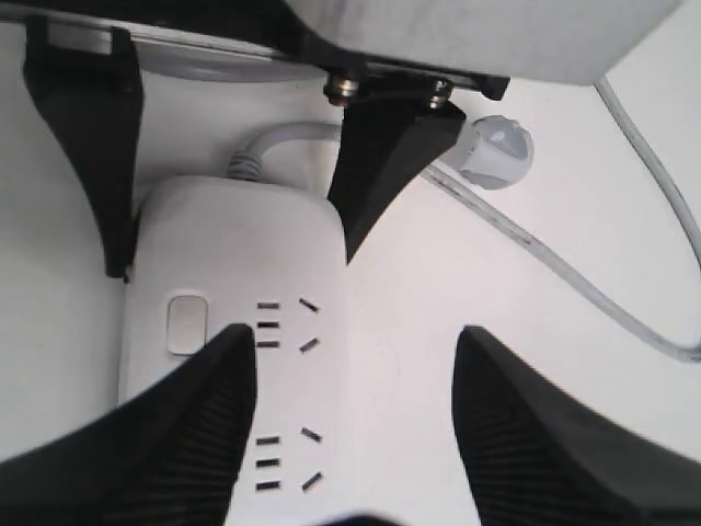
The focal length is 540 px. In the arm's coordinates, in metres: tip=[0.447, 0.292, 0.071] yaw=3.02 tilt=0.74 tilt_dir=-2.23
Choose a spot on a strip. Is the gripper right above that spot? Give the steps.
Strip: at (234, 241)
Spot straight below the gripper: (272, 390)
Error right in the picture: about -0.015 m
Error up in the picture: about 0.048 m
Picture right, in the arm's axes = (cos(yaw), sin(yaw)) = (cos(3.02), sin(3.02)) = (-0.993, 0.121)
Picture up, in the arm's axes = (-sin(yaw), cos(yaw)) = (-0.121, -0.993)
Move = error right * picture right + error up * picture up = -0.015 * (-0.993, 0.121) + 0.048 * (-0.121, -0.993) = (0.009, -0.049) m
Goal = tip + move = (0.447, 0.292) + (0.009, -0.049) = (0.456, 0.243) m
Length of the move = sqrt(0.009^2 + (-0.049)^2) = 0.050 m
Lined up (within 0.02 m)? 0.050 >= 0.02, so no
